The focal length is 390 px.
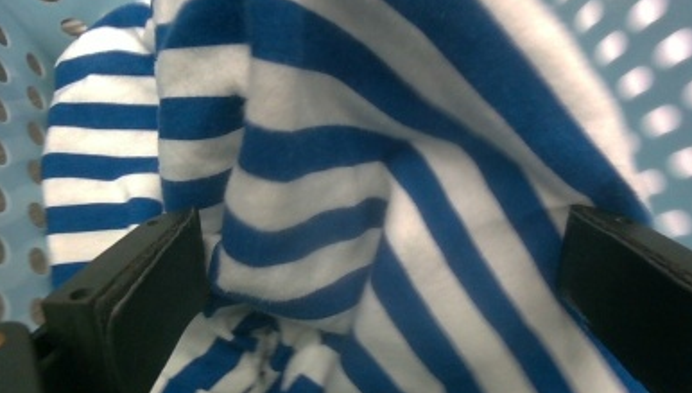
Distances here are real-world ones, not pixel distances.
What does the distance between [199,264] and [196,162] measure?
0.025 metres

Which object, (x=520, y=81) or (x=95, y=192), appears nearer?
(x=520, y=81)

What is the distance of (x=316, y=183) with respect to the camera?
9.4 centimetres

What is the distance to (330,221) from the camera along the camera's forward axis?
0.098 meters

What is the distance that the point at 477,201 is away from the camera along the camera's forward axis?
9.0cm

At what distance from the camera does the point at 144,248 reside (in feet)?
0.243

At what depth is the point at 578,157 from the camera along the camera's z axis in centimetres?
8.0

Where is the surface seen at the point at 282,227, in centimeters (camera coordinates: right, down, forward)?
(-1.5, 0.7, 9.2)

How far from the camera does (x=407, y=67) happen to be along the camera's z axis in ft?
0.261

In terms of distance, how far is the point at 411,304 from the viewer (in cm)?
9.1

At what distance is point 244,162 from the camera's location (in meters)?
0.086

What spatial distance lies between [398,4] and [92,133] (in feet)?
0.465

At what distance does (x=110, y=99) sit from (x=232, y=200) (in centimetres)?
11.0

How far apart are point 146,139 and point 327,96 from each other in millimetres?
106

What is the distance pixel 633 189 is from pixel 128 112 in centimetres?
17.4

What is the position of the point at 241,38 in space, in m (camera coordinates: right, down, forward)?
(-0.022, -0.033, 0.080)

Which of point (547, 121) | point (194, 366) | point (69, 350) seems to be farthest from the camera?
point (194, 366)

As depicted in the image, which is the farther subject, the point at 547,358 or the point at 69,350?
the point at 547,358

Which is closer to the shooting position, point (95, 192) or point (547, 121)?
point (547, 121)

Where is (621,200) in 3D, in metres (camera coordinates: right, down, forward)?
(0.059, 0.001, 0.083)

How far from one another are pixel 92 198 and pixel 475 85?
138 millimetres

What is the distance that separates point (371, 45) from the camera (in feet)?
0.254

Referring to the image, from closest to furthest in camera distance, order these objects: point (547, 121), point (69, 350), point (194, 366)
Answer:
point (69, 350) < point (547, 121) < point (194, 366)
